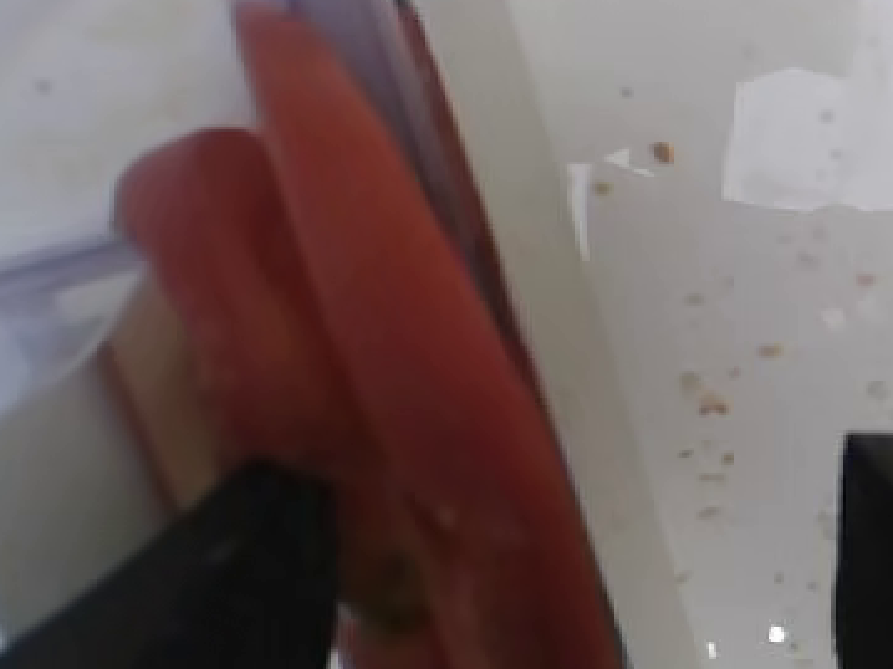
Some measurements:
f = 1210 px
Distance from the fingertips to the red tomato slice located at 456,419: twenty-seven millimetres.
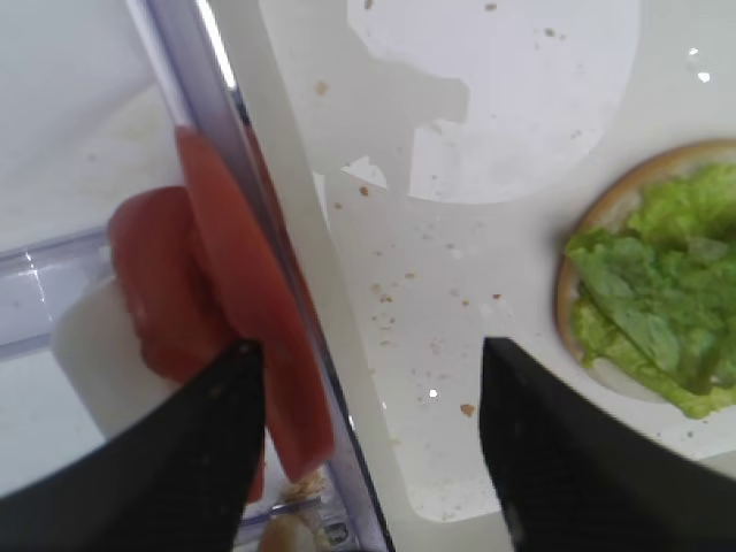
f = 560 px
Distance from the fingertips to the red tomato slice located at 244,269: thirty-six millimetres.
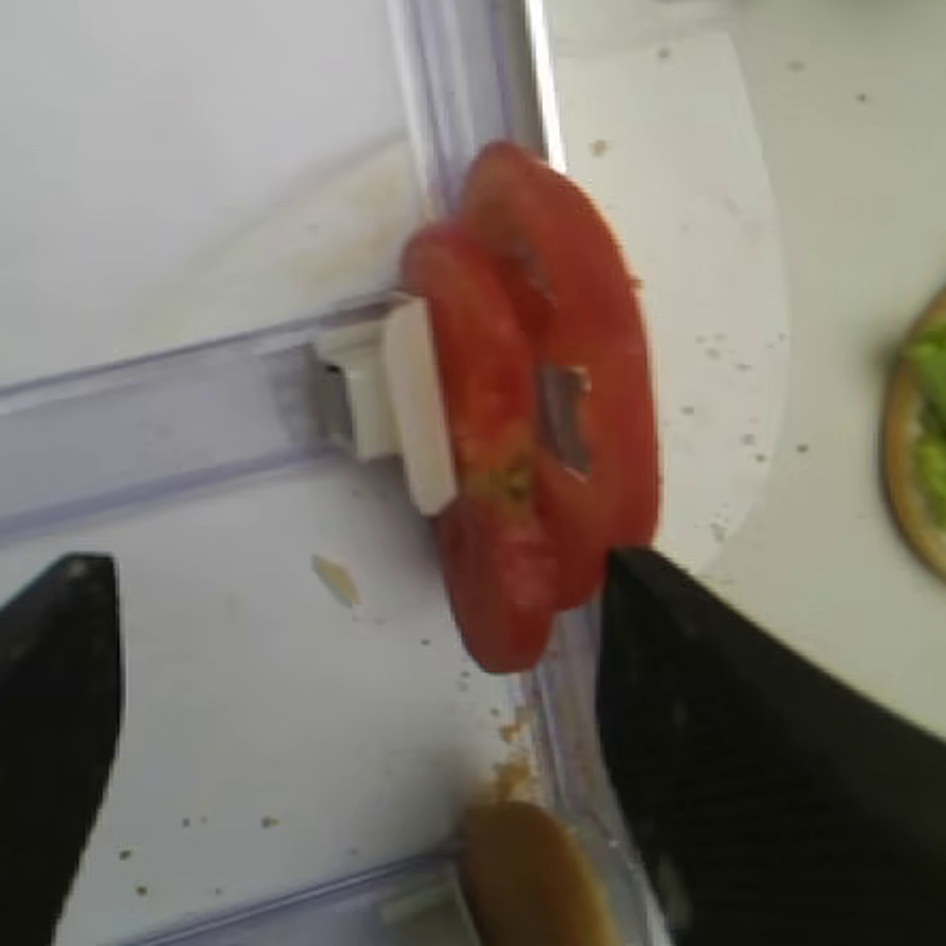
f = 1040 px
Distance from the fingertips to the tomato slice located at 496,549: eighty millimetres.
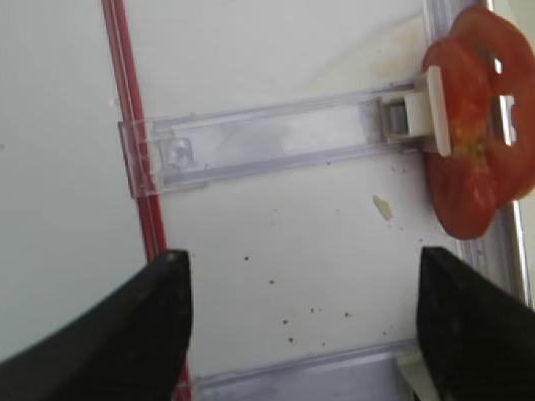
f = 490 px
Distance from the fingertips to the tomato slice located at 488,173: one hundred twenty-six millimetres.
